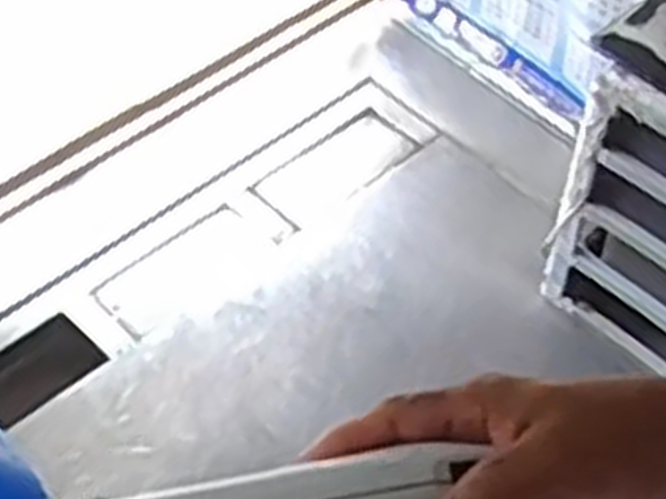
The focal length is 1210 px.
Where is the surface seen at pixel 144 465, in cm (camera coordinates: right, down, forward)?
(-13.9, 16.1, 92.0)

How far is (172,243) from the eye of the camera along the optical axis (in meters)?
1.06

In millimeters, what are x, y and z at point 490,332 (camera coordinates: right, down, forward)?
(131, 69, 998)

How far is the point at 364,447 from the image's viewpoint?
482 millimetres

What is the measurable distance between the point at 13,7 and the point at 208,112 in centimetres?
45.9

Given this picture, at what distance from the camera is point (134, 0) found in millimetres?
1465

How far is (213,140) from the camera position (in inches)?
44.83

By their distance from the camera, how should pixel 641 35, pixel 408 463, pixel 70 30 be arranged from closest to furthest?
pixel 408 463, pixel 641 35, pixel 70 30

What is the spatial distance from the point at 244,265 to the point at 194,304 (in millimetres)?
59

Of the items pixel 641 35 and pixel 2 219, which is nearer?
pixel 641 35

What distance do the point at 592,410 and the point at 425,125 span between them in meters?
0.71

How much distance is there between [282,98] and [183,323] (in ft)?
0.92

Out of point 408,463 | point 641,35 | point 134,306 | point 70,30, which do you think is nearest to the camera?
point 408,463

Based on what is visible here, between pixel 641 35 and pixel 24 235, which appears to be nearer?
pixel 641 35

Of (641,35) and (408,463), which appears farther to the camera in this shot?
(641,35)

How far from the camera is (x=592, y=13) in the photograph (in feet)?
3.44

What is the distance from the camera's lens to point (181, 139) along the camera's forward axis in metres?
1.14

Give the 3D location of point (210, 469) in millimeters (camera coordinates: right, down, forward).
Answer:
(-91, 166, 924)

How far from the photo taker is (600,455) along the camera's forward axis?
1.443ft

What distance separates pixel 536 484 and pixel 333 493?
0.254 feet

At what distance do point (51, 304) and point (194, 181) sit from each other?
173 millimetres

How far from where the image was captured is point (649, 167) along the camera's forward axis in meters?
0.84

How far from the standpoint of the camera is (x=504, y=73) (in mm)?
1168
